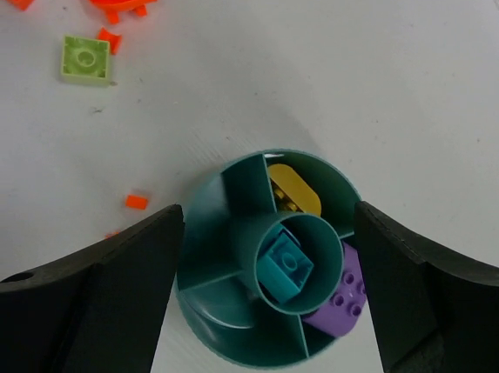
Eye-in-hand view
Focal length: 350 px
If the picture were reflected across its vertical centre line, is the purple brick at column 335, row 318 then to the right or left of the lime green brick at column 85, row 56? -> left
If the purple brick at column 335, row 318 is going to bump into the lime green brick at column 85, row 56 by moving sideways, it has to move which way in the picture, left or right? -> left
